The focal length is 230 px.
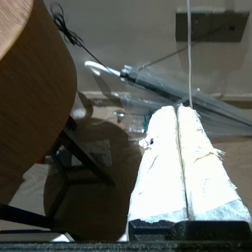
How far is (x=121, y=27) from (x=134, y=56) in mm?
110

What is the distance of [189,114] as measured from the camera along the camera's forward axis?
115 mm

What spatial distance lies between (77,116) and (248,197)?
715mm

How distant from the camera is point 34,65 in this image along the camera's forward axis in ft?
0.988

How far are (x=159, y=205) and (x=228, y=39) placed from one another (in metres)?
0.627

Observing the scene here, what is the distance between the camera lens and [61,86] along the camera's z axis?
0.364m

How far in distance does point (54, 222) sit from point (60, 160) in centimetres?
20.9

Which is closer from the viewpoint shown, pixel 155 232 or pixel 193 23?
pixel 155 232

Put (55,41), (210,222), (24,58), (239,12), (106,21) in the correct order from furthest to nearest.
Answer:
(106,21) → (239,12) → (55,41) → (24,58) → (210,222)

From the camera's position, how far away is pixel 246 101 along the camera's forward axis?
2.636 ft

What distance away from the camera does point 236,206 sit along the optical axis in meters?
0.070

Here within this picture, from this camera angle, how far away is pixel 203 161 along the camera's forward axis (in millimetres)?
87

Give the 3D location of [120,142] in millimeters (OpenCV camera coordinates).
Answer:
(-18, 64, 866)

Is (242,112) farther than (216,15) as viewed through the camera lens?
Yes

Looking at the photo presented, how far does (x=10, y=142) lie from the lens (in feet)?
1.016

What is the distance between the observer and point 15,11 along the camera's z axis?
0.305 meters

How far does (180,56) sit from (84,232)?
63.3 cm

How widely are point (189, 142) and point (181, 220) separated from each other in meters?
0.038

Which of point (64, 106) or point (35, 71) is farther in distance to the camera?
point (64, 106)

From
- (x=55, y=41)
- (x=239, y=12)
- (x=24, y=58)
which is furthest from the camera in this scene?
(x=239, y=12)

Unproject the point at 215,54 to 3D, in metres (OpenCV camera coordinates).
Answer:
(0.263, -0.213, 0.636)

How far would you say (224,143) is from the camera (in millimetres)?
788

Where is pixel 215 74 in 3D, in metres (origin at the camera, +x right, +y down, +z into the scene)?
(0.296, -0.170, 0.717)
